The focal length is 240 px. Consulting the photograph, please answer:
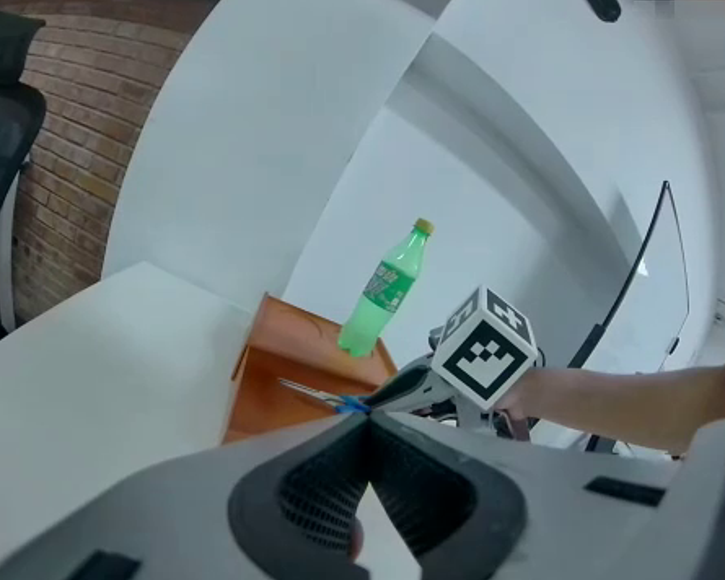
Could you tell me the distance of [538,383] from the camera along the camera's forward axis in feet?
0.65

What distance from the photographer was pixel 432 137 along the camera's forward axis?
1.942 ft

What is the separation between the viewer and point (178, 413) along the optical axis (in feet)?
0.68

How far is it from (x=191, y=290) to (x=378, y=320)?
0.35 meters

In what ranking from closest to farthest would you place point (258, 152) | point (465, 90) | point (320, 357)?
point (320, 357), point (258, 152), point (465, 90)

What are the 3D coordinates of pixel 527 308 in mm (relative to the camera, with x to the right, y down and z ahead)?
(639, 71, 848)

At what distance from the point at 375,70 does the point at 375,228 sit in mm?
373

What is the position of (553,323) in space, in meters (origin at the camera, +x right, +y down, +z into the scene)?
(0.830, 0.143, 0.908)

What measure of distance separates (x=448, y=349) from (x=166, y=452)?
270 mm

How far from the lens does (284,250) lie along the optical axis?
1.487 ft

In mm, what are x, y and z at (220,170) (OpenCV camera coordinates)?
(-259, -220, 388)

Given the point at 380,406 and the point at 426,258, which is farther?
the point at 426,258

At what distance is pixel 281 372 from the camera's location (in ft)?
1.05

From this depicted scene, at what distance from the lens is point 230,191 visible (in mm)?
403

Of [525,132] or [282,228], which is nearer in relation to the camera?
[282,228]

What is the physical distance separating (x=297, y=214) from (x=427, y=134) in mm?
433

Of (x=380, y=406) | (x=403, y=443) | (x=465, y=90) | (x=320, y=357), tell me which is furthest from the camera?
(x=465, y=90)

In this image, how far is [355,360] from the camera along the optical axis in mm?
379

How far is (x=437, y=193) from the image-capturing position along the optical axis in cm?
64.7

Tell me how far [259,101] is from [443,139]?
0.48 meters

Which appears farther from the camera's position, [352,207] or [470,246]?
[470,246]

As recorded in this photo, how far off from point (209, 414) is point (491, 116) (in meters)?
0.88

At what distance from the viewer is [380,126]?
56.3cm
